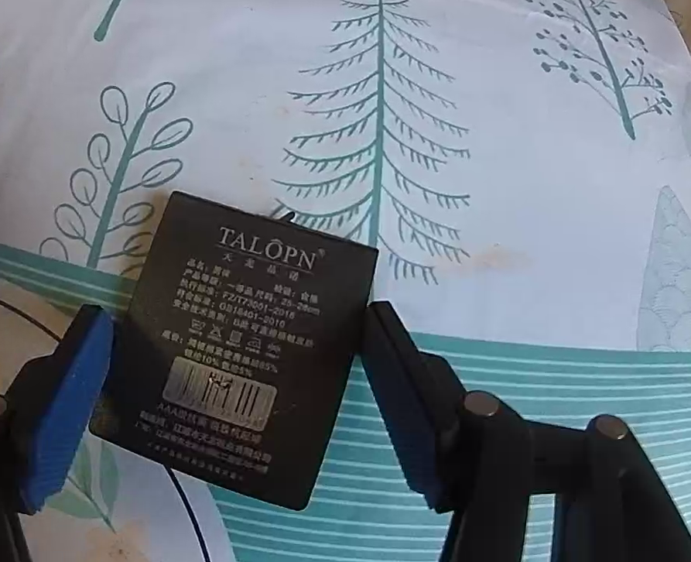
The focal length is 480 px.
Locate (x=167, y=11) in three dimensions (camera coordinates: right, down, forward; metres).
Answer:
(-0.065, -0.102, 0.150)

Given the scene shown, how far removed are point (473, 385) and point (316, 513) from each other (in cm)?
5.5

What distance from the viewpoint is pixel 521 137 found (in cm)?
16.0

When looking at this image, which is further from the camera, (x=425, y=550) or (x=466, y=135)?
(x=466, y=135)

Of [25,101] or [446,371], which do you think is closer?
[446,371]

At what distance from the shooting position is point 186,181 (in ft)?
0.44

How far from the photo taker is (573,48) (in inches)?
7.16

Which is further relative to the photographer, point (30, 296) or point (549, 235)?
point (549, 235)

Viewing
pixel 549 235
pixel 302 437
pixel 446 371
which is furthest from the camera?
pixel 549 235

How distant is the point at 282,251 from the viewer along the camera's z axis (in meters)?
0.12

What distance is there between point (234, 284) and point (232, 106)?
62 millimetres

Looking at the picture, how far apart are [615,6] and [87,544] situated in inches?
12.73

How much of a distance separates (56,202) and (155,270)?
0.04 m

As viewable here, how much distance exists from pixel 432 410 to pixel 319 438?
4.9 cm

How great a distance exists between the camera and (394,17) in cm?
16.6

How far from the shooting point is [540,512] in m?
0.12

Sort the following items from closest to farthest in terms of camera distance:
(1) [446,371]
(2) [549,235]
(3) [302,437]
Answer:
(1) [446,371]
(3) [302,437]
(2) [549,235]

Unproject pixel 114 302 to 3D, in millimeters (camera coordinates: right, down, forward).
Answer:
(-63, 8, 120)

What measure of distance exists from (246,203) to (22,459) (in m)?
0.10

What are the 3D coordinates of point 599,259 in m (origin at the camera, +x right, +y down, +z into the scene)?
(0.091, -0.003, 0.152)

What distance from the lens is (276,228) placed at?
125 mm

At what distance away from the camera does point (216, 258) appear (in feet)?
0.40

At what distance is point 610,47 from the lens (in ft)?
0.62
